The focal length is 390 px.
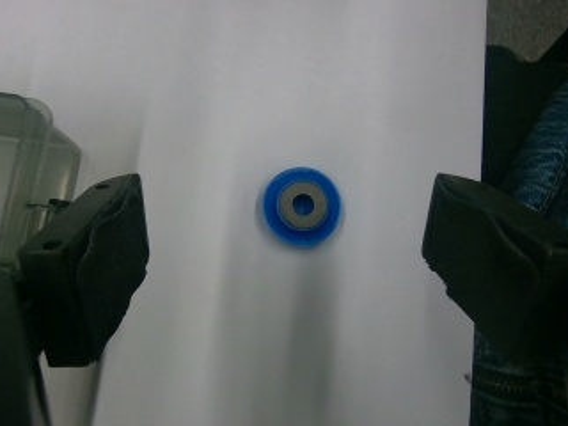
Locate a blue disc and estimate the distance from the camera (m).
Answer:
(302, 205), 0.144 m

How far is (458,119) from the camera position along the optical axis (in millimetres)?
162

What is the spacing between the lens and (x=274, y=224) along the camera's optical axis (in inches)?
5.56

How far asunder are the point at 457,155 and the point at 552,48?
0.368m

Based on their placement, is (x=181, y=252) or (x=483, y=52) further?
(x=483, y=52)

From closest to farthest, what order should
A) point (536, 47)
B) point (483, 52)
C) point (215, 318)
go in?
1. point (215, 318)
2. point (483, 52)
3. point (536, 47)

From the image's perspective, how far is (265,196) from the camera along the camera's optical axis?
0.468ft

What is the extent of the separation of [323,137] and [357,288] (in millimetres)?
60

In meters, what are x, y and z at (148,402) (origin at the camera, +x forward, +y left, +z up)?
(0.133, 0.048, -0.067)

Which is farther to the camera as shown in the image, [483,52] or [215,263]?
[483,52]

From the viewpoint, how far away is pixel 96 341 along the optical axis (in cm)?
7.2

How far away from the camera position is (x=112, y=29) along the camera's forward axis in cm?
15.3

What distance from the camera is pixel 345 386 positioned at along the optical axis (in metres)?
0.141

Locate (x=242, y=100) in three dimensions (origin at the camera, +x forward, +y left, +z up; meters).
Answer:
(0.154, 0.017, 0.045)

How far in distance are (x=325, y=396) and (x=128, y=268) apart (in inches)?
3.58

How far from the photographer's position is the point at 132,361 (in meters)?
0.135

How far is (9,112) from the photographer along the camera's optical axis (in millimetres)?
111

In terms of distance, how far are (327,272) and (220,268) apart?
40mm
